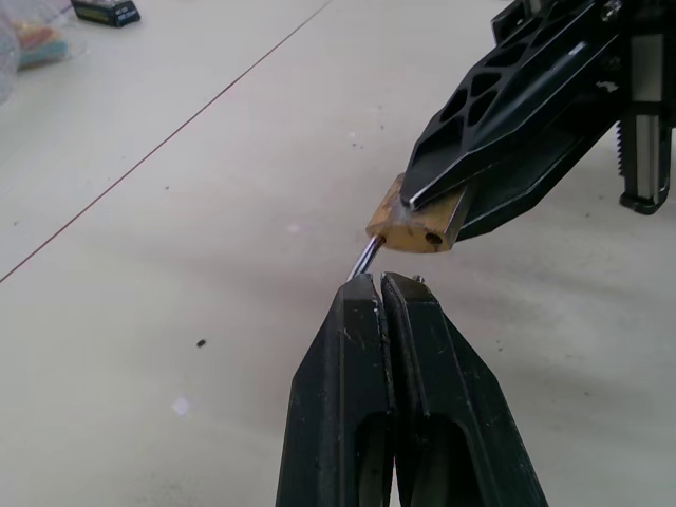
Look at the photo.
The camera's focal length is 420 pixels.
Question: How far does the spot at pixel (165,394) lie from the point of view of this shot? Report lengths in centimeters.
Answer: 13.7 centimeters, roughly.

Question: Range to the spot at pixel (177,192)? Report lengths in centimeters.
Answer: The spot at pixel (177,192) sits about 21.0 centimeters away.

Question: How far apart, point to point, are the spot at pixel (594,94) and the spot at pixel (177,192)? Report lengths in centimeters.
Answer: 18.0 centimeters

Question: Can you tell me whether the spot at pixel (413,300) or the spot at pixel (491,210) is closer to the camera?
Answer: That's the spot at pixel (413,300).

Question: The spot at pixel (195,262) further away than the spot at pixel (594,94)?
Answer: Yes

